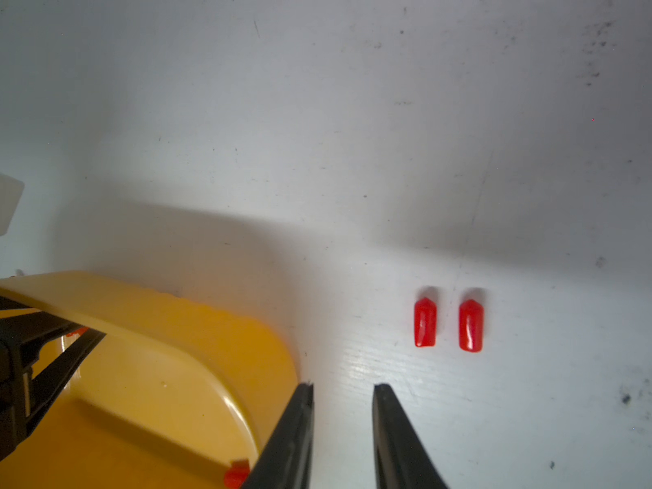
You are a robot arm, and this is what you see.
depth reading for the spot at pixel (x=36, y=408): 0.164m
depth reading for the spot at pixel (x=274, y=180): 0.168m
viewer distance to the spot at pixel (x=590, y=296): 0.125m
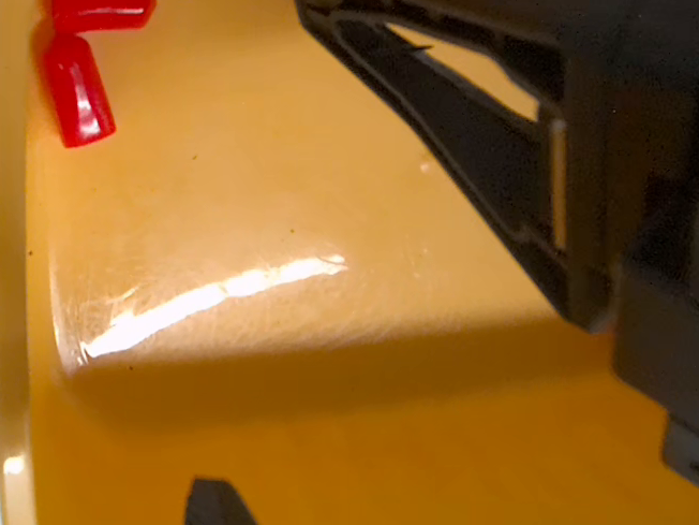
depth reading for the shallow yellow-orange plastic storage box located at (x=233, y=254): 0.191m
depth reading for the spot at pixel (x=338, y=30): 0.160m
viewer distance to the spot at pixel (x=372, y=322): 0.219m
